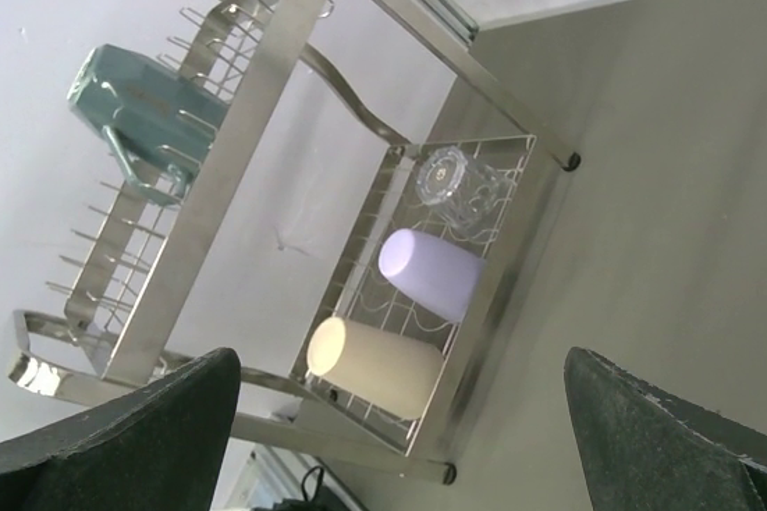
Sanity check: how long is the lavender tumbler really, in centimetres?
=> 10.5 cm
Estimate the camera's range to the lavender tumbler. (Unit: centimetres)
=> 54.1 cm
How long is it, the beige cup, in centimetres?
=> 13.1 cm
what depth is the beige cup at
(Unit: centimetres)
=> 53.6 cm
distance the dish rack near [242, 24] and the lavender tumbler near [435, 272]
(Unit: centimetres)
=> 34.2 cm
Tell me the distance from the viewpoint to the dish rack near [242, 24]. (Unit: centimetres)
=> 58.6 cm
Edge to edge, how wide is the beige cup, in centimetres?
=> 6.9 cm
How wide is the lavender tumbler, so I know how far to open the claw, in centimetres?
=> 6.8 cm
